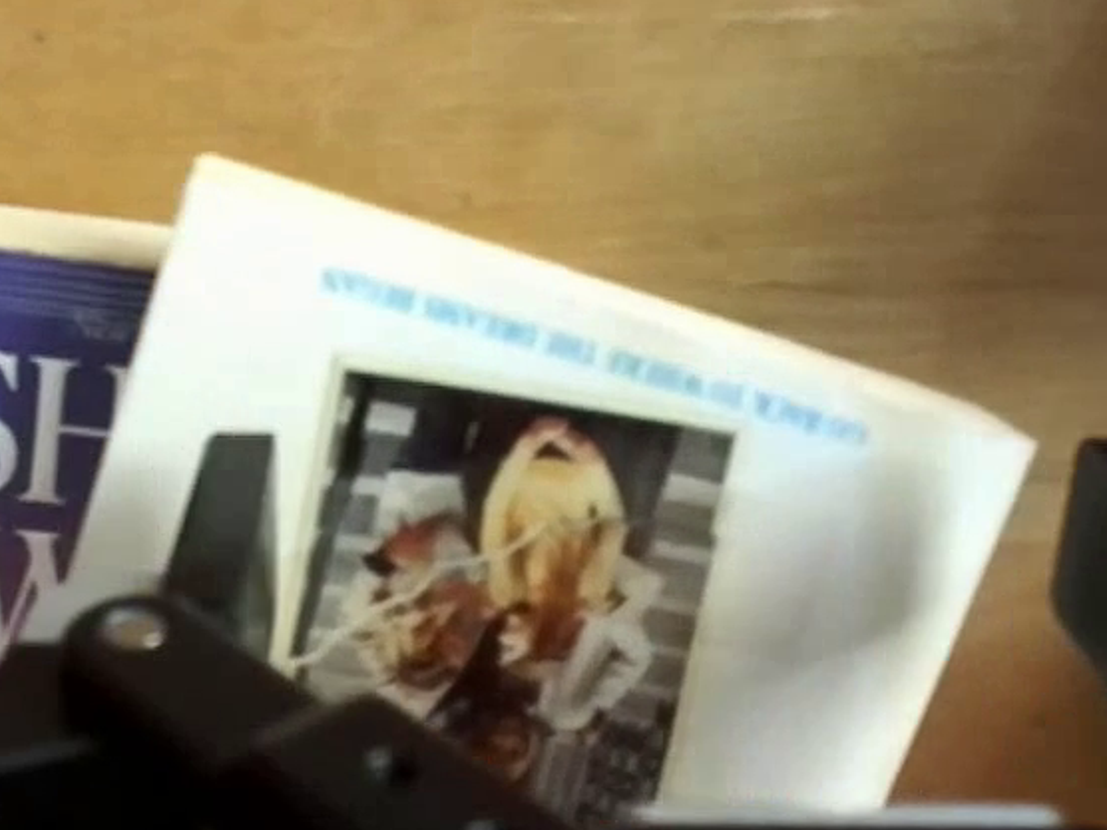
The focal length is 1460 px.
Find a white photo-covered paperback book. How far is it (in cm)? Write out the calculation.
Position in the image: (638, 522)
Opposite edges: (125, 391), (940, 667)
Size in pixels = √((940 − 125)² + (667 − 391)²) = 860 px
Real size ≈ 10.2 cm
Depth = focal length × real size ÷ size in pixels = 1460 × 10.2 ÷ 860 = 17.3 cm
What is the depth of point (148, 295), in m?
0.18
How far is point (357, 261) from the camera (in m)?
0.16
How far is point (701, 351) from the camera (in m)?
0.17
